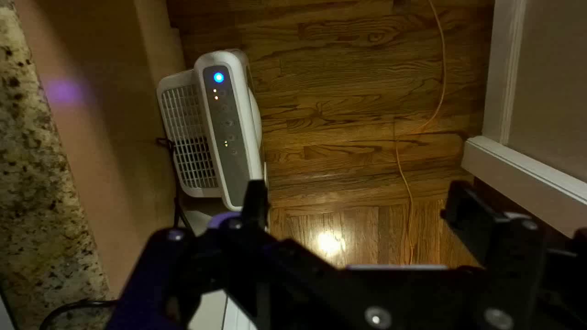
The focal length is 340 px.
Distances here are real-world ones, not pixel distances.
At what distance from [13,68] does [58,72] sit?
6.4cm

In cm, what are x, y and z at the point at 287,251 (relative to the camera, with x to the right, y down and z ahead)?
(-0.2, 2.4, 9.4)

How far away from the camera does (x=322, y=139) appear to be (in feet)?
4.62

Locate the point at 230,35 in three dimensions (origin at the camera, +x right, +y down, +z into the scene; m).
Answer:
(-0.239, -0.482, 1.244)

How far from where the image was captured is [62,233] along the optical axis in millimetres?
402

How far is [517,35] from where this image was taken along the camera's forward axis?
3.903ft

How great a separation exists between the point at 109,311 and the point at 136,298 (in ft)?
1.50

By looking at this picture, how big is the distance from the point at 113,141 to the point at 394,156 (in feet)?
3.81

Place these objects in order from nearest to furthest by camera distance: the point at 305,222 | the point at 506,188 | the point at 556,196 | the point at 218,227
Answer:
1. the point at 218,227
2. the point at 556,196
3. the point at 506,188
4. the point at 305,222

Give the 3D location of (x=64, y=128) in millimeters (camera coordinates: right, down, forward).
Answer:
(-271, -44, 394)

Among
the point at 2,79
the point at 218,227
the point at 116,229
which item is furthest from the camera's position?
the point at 116,229

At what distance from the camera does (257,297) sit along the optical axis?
9.9 cm

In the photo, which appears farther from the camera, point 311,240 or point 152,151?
point 311,240

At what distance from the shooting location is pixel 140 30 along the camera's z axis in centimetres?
82.4

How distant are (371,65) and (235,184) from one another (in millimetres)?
772

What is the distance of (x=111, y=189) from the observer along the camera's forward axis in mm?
523

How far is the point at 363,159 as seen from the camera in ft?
4.77

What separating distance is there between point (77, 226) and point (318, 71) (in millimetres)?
1066

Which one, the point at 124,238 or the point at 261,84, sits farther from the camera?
the point at 261,84

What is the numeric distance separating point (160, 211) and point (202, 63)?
1.195 feet

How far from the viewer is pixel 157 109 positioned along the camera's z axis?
2.916 ft

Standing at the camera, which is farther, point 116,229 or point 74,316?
point 116,229

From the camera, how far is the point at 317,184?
1.48 m
